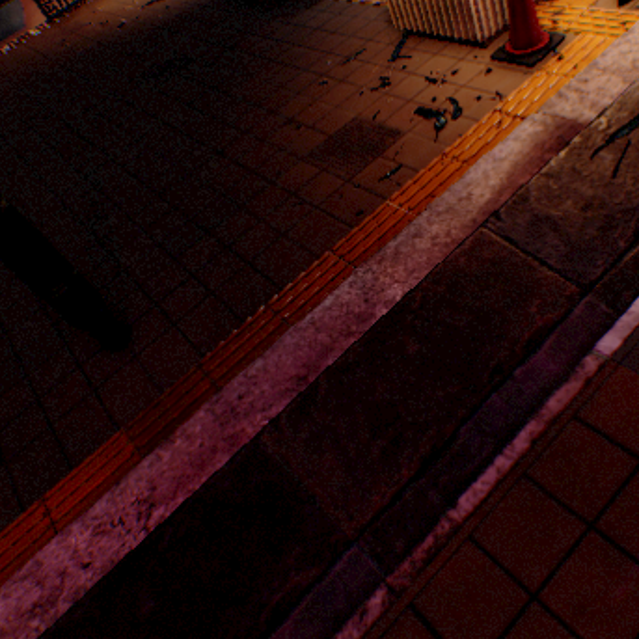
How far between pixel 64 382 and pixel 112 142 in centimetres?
304

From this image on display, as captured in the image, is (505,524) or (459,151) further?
(459,151)

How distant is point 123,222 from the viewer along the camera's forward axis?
4848mm

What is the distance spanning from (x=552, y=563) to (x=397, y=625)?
640 millimetres

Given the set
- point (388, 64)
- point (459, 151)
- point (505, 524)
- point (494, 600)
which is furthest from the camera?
point (388, 64)

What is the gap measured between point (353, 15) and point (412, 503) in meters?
5.00

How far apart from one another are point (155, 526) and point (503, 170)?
2613 millimetres

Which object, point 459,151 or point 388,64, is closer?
point 459,151

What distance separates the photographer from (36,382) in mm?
3950

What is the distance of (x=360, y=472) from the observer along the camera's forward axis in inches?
106

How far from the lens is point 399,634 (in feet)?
7.61

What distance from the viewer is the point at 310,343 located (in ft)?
10.3

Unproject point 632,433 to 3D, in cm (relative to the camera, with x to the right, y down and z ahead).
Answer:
(132, 47, 240)

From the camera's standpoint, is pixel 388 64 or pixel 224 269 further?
pixel 388 64

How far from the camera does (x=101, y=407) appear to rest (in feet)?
11.7

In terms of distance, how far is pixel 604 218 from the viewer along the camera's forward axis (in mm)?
3016

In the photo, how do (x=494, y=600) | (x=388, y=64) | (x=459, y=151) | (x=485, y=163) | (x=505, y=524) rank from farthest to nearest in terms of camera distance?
(x=388, y=64) > (x=459, y=151) > (x=485, y=163) > (x=505, y=524) > (x=494, y=600)

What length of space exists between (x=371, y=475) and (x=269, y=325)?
44.3 inches

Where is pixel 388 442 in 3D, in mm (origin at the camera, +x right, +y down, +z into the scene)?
(326, 554, 2729)

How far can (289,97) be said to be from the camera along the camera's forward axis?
5165 millimetres

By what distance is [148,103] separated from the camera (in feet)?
20.6

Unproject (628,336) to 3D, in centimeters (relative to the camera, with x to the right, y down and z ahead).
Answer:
(146, 8, 267)

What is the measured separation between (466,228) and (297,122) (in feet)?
7.25
